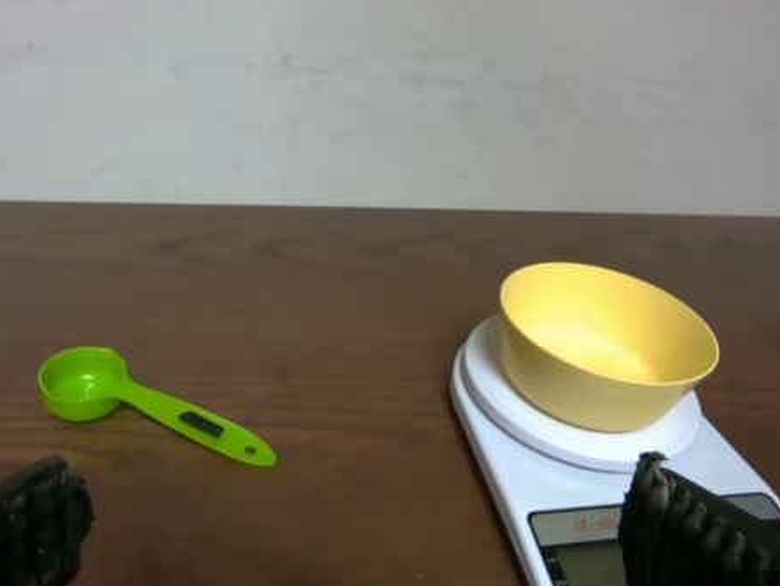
| the white scale located at column 557, row 466 distance from fingertips (inches) | 9.1 |
| sideways alignment to the bowl located at column 607, row 347 (inches; use signs: + is right) | 6.1 |
| fingertips to the bowl located at column 607, row 347 along approach axis (inches) | 9.4 |
